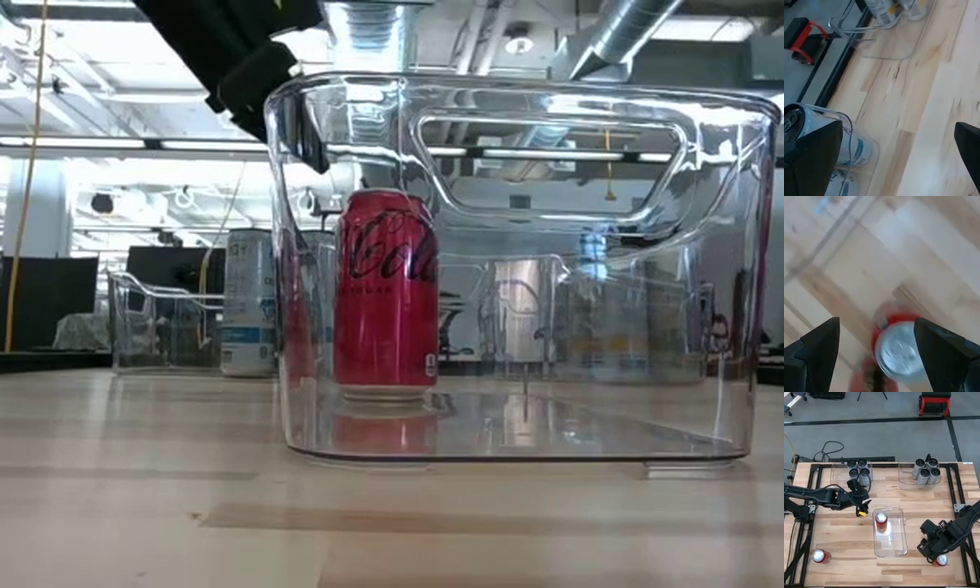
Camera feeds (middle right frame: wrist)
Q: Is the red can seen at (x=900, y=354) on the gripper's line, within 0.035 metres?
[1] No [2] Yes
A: [1] No
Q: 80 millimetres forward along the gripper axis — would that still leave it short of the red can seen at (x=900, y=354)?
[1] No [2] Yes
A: [1] No
